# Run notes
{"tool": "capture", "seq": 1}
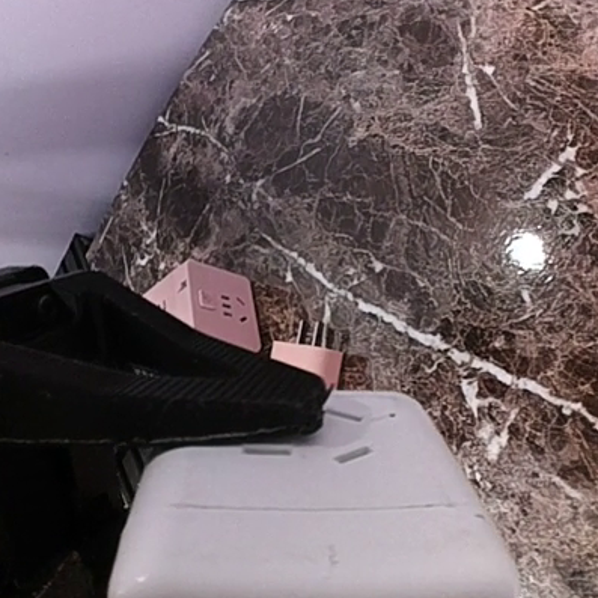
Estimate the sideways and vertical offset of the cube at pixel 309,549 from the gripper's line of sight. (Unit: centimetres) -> 0.5 cm to the right; 3.5 cm up
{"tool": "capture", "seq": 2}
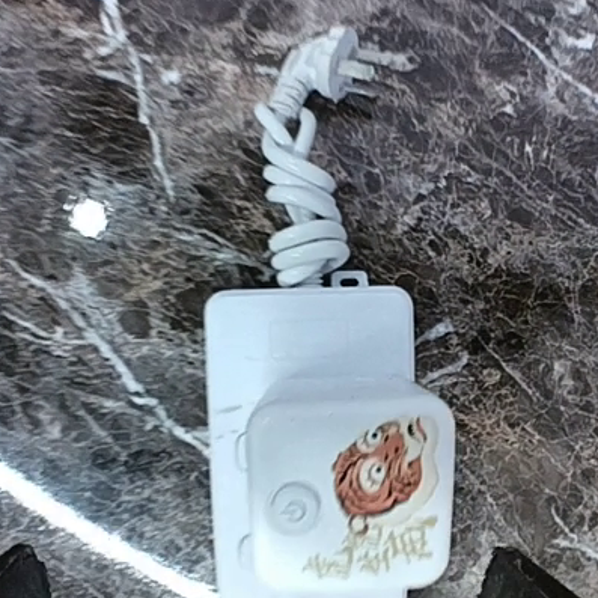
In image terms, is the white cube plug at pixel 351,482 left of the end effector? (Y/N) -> N
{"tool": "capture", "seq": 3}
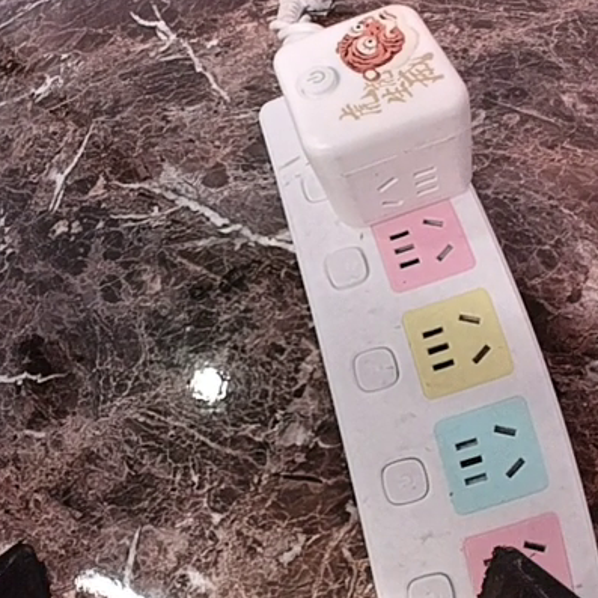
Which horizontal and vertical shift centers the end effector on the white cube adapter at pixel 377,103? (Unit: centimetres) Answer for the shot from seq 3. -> 3.4 cm to the right; 8.5 cm up
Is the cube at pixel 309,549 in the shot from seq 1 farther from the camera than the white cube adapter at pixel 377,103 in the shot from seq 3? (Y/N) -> N
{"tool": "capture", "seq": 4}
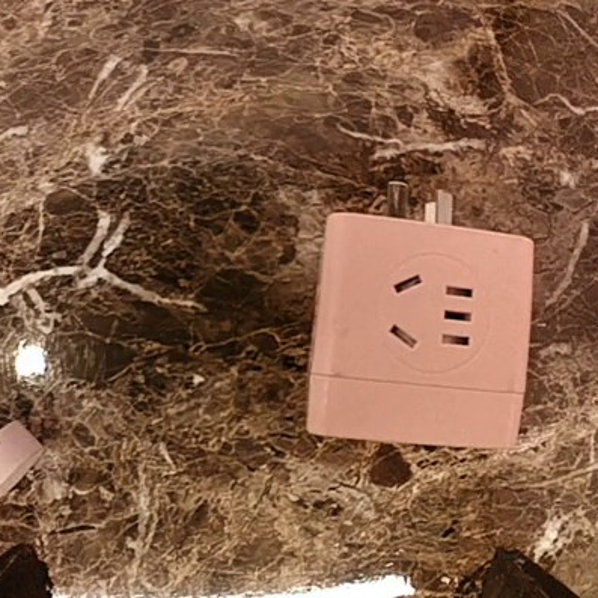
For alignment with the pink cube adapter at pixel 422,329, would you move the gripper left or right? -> Right
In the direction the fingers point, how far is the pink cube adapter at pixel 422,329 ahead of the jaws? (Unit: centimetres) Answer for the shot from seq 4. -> 5.4 cm
